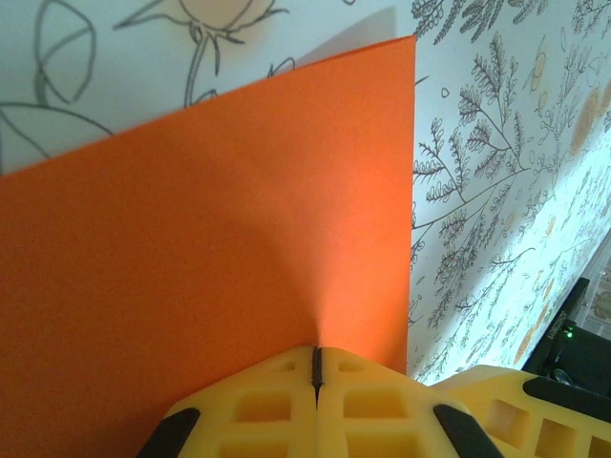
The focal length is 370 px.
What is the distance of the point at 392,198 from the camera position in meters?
0.093

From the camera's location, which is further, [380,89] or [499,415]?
[499,415]

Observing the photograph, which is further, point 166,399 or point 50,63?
point 166,399

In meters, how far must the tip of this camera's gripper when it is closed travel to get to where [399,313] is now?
0.037

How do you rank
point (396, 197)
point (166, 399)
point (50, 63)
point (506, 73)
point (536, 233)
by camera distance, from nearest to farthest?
point (50, 63) < point (166, 399) < point (396, 197) < point (506, 73) < point (536, 233)

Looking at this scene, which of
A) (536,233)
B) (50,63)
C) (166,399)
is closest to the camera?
(50,63)

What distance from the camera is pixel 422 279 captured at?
0.418ft

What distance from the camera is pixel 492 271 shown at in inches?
7.19

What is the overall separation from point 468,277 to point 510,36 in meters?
0.093

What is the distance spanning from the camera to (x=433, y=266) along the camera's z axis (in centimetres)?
13.1

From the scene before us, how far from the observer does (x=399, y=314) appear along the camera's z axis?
11.8 centimetres

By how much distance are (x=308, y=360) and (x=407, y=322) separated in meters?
0.055

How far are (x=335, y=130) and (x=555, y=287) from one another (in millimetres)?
360

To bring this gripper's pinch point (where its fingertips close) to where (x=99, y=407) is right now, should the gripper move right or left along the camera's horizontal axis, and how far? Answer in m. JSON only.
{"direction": "left", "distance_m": 0.034}

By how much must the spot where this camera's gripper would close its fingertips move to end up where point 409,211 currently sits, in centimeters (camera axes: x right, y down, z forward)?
(2.5, -3.9, 0.7)

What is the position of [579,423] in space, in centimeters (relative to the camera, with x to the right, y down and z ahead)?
(7.2, 5.1, 9.8)

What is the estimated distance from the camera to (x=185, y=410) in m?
0.062

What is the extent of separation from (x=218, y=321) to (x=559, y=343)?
0.453 meters

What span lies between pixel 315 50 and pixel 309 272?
0.044 meters

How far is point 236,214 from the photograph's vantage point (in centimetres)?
6.3

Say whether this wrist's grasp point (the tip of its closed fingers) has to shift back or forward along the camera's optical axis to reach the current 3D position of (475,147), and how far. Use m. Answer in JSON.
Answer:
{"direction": "forward", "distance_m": 0.029}

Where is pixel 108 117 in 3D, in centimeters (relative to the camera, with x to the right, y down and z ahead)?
(-2.5, -1.4, 4.6)

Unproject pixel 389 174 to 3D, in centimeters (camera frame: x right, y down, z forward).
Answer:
(1.9, -1.3, 8.9)

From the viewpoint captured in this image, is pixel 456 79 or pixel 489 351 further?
pixel 489 351

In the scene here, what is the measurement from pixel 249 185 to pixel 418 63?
53mm

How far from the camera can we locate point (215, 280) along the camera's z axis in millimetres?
64

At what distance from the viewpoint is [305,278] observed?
8.0 cm
